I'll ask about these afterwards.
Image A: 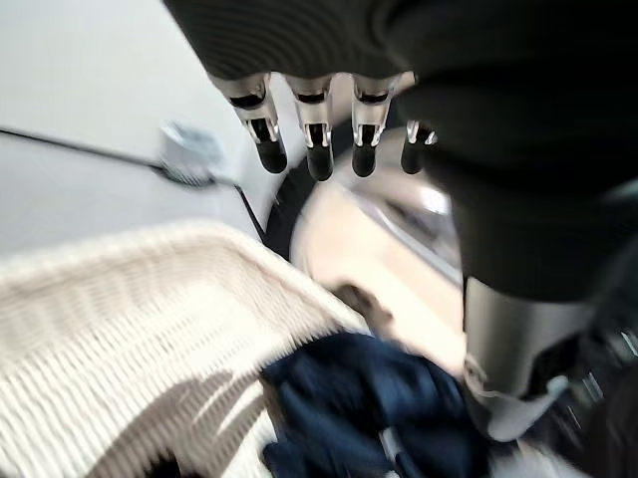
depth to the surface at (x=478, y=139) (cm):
5.3
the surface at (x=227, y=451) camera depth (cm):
21.0
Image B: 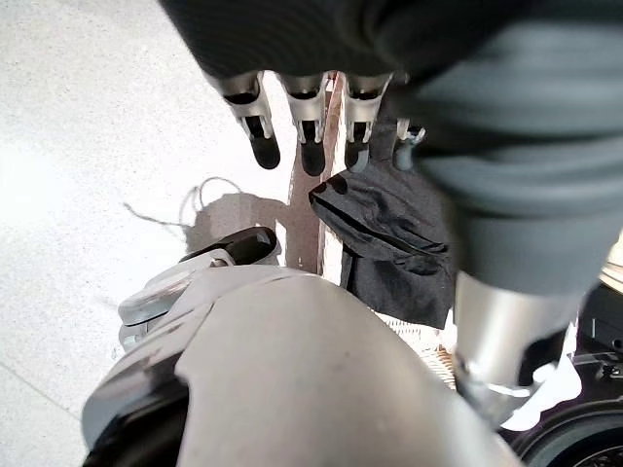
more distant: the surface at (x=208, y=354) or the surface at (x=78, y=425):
surface at (x=78, y=425)
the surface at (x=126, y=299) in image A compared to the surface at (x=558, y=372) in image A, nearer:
surface at (x=558, y=372) in image A
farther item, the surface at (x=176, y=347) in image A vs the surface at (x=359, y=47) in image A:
surface at (x=176, y=347) in image A
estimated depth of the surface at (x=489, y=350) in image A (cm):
8.2
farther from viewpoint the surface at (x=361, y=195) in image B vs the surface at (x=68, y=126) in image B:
surface at (x=68, y=126) in image B
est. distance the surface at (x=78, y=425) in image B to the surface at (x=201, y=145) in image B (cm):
63.1
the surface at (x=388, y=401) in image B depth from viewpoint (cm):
7.2
